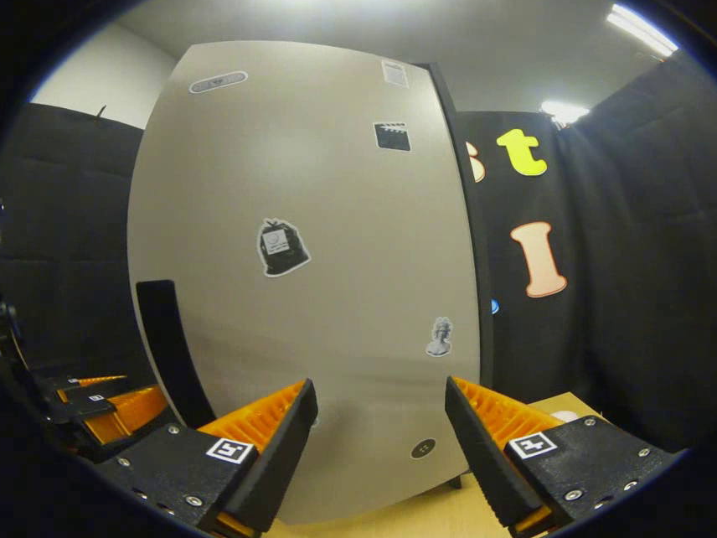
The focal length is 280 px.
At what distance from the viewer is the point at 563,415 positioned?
38.6 cm

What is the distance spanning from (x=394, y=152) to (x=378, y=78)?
0.422 feet

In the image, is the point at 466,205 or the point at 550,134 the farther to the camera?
the point at 550,134

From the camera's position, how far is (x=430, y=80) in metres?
0.30

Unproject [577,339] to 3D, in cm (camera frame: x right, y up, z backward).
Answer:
(75.0, -28.8, -66.6)

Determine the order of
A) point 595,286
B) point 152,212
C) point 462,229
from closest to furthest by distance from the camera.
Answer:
1. point 152,212
2. point 462,229
3. point 595,286

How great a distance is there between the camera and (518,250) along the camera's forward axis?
777 mm

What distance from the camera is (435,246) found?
0.27 m

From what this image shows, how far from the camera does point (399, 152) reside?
25.4 cm

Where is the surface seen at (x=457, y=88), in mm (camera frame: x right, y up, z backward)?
(492, 1054, -1008)

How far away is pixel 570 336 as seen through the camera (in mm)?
676

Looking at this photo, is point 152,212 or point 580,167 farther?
point 580,167

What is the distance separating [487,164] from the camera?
2.895 feet

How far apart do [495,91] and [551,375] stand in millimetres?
1493

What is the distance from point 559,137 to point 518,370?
113.4 cm

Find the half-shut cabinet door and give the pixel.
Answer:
(309, 290)

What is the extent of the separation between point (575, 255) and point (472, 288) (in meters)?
0.76

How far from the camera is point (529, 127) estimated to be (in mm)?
867
